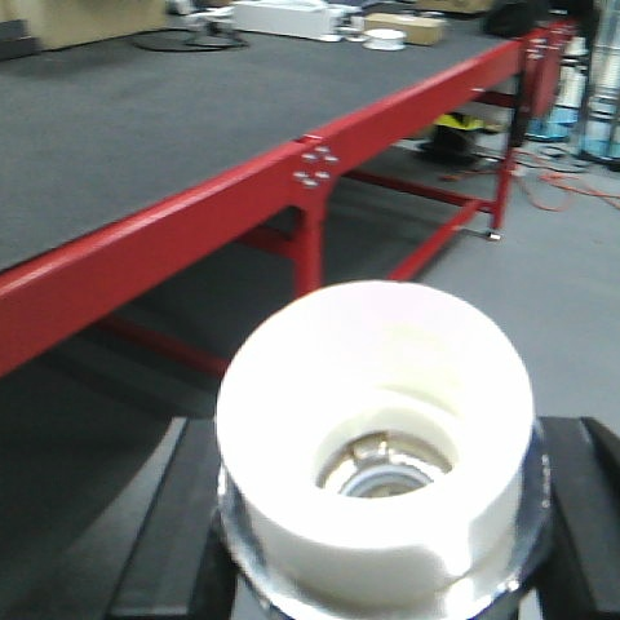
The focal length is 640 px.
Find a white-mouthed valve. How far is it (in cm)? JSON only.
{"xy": [376, 419], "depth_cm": 12.3}
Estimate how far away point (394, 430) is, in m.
0.122
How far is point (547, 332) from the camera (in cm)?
199.6
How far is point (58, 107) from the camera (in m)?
1.255
